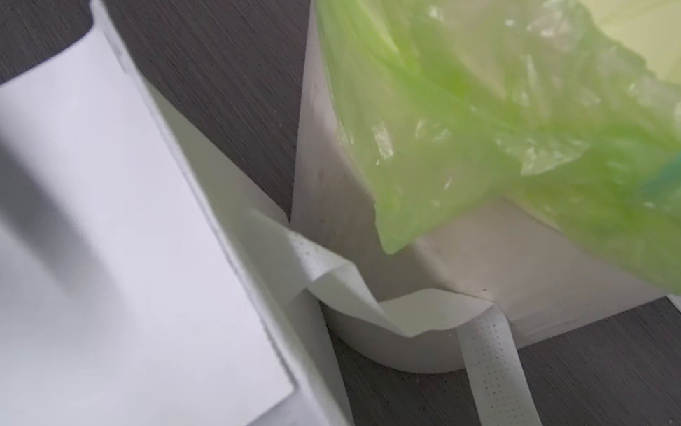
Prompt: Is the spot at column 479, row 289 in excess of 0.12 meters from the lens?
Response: Yes.

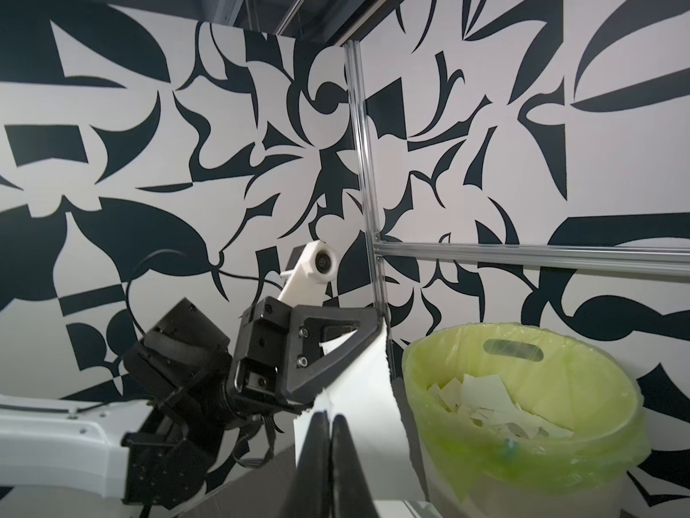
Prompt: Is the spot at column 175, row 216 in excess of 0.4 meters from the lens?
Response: Yes.

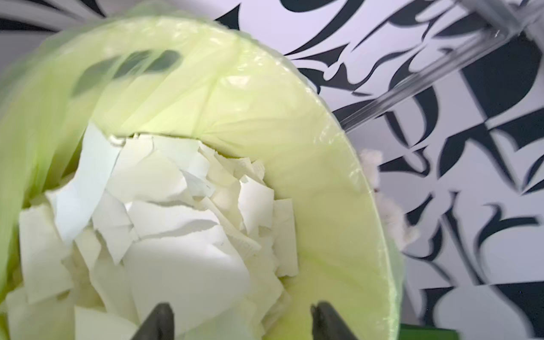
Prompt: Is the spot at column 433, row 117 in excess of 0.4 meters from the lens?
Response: Yes.

